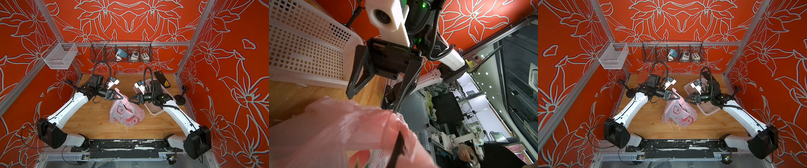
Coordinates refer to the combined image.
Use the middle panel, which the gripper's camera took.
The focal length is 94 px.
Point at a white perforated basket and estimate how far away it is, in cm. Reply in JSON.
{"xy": [305, 48], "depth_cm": 34.1}
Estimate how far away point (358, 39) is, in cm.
45.2
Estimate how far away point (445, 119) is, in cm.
153.4
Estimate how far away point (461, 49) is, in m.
0.69
